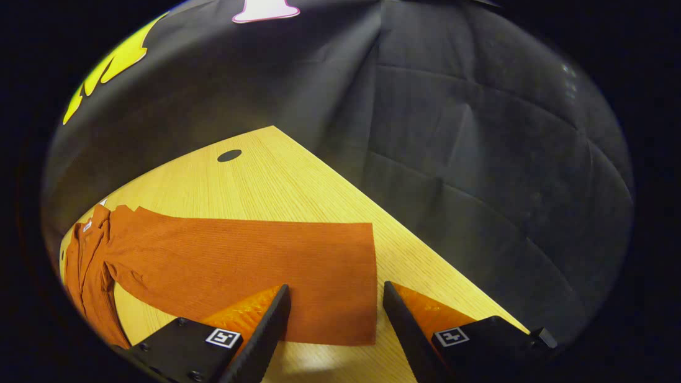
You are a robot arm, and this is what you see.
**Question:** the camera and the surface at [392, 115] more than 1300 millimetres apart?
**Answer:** no

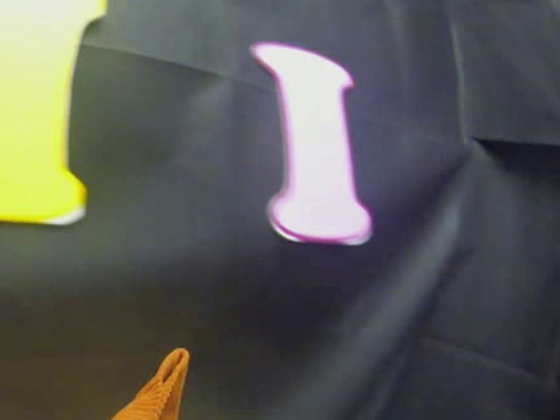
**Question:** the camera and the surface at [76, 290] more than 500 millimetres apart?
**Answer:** no

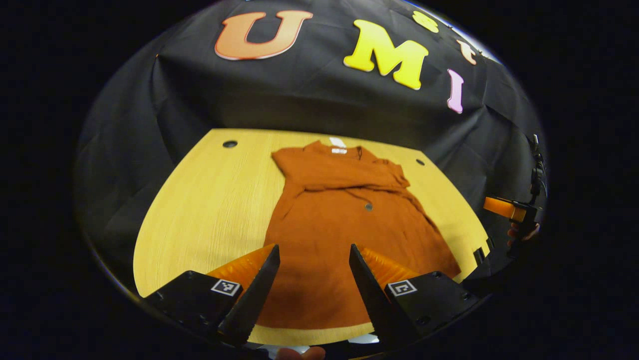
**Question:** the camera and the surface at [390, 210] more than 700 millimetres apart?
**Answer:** no

